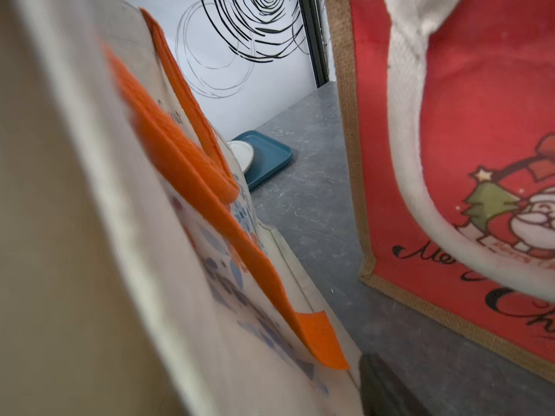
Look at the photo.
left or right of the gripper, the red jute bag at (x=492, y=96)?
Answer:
right
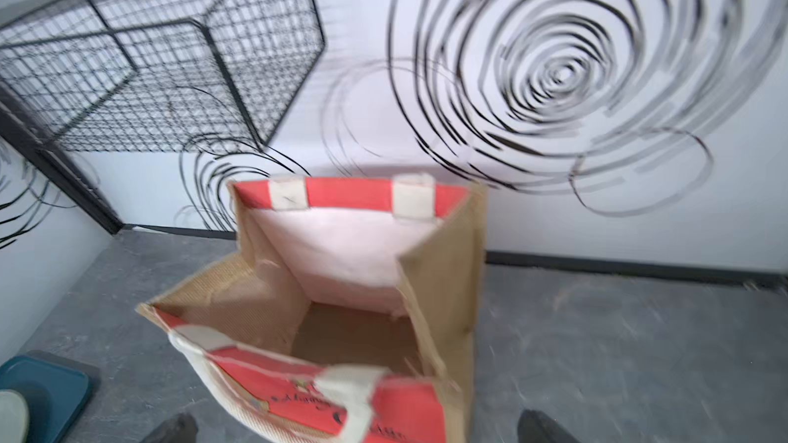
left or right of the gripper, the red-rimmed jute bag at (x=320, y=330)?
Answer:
left
